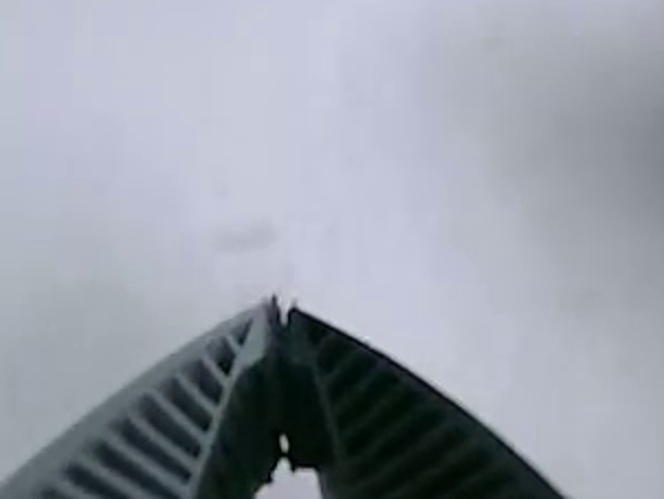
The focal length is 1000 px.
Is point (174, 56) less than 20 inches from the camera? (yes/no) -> yes
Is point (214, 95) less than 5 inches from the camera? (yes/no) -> no
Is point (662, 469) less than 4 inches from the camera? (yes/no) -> no
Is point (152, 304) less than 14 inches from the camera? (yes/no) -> yes
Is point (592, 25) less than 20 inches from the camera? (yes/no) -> yes
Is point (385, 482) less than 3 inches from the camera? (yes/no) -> no
